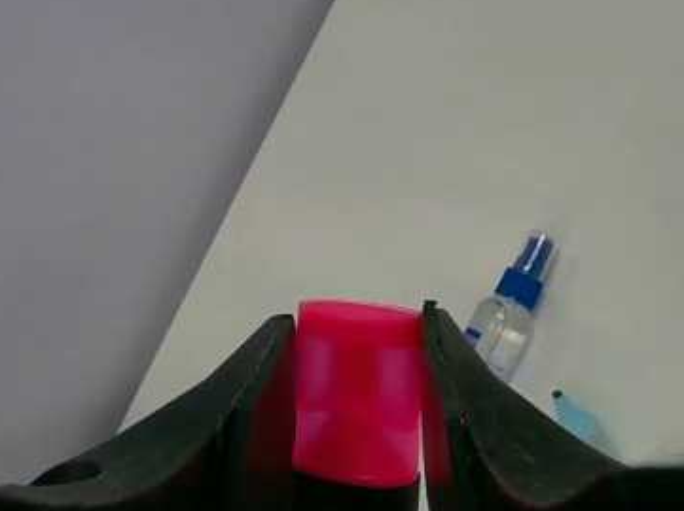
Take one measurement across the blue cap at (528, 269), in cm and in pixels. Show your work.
Actual span ≈ 4.2 cm
Edge pixels: (514, 300), (545, 233)
Span in pixels = sqrt((545 - 514)^2 + (300 - 233)^2) = 74 px
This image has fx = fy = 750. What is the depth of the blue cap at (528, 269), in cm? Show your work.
Depth = focal length * actual span / span in pixels = 750 * 4.2 / 74 = 42.6 cm
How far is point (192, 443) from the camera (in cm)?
8.4
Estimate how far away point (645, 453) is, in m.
0.340
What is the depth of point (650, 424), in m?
0.344
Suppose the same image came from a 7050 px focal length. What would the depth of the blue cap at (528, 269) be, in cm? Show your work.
Depth = focal length * actual span / span in pixels = 7050 * 4.2 / 74 = 400.1 cm
